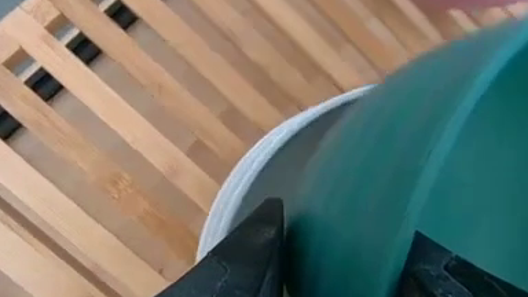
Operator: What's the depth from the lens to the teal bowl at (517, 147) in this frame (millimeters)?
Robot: Approx. 160 millimeters
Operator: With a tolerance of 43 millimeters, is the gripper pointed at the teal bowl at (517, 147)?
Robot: No
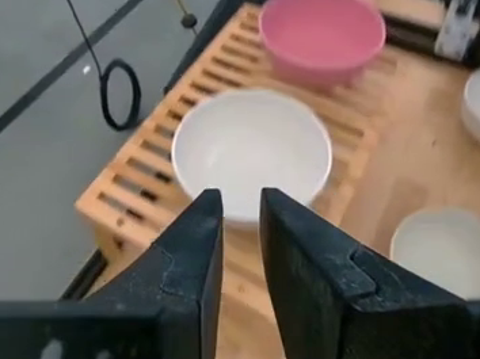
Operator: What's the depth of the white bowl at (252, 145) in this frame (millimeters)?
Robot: Approx. 466 millimeters
